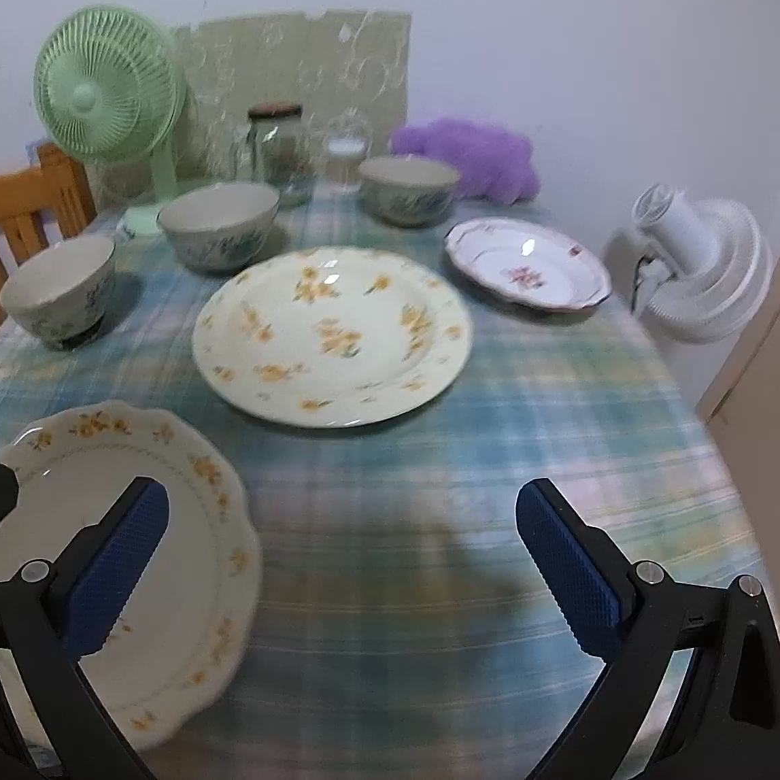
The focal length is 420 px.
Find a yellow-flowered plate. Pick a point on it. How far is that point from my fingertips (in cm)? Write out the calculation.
Where the fingertips would meet: pixel (345, 475), depth ≈ 12.9 cm
Yellow-flowered plate: pixel (328, 336), depth ≈ 33.7 cm
Ahead = object depth - fingertip depth = 33.7 - 12.9 = 20.8 cm
Right of the fingertips ≈ -1.2 cm
Down from the fingertips ≈ -5.6 cm
Straight-line distance = sqrt(ahead^2 + right^2 + down^2) = sqrt(20.8^2 + (-1.2)^2 + (-5.6)^2) = 21.6 cm
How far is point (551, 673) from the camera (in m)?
0.15
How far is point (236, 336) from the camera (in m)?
0.31
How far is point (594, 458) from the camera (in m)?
0.25
